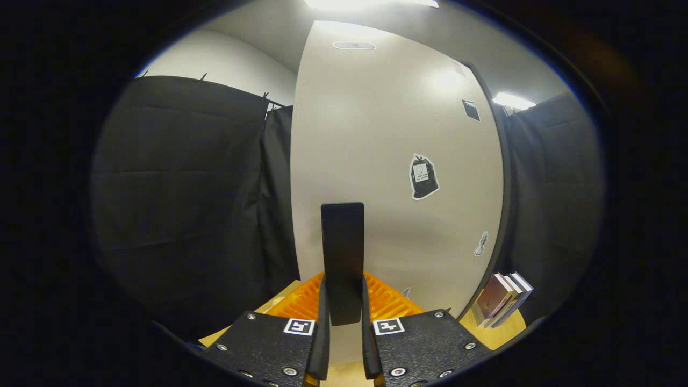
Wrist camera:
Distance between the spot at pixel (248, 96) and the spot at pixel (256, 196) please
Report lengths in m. Best guess: 0.780 meters.
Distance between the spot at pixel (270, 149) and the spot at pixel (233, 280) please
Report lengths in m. Best guess: 0.893 meters.
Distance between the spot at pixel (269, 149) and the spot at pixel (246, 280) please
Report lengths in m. Best guess: 0.892 meters.
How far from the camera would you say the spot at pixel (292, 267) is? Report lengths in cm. Depth: 89.8 centimeters.
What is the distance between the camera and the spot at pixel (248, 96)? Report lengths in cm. The depth is 81.9 centimeters.
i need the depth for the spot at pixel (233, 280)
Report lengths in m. Its depth is about 0.684 meters.
